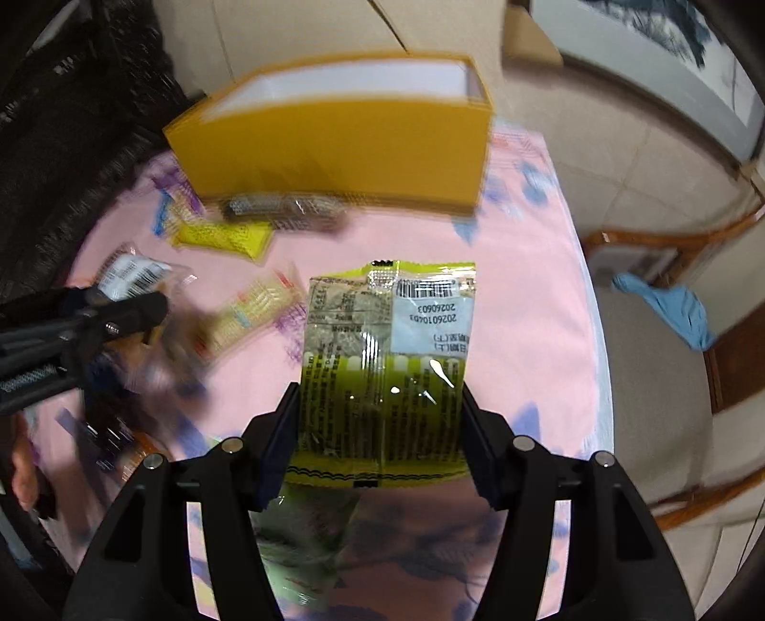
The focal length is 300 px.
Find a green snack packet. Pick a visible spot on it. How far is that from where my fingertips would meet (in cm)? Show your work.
Where the fingertips would meet: at (381, 394), depth ≈ 12.9 cm
Green snack packet: at (387, 362), depth ≈ 10.1 cm
Forward = object depth − fingertip depth = 10.1 − 12.9 = -2.8 cm
Right of the fingertips ≈ 0.2 cm
Down from the fingertips ≈ -1.9 cm
Straight-line distance = √(forward² + right² + down²) = √((-2.8)² + 0.2² + (-1.9)²) = 3.4 cm
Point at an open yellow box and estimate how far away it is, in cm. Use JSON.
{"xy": [334, 148], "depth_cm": 21.9}
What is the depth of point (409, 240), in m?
0.253
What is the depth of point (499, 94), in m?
0.361
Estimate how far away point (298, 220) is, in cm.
24.9
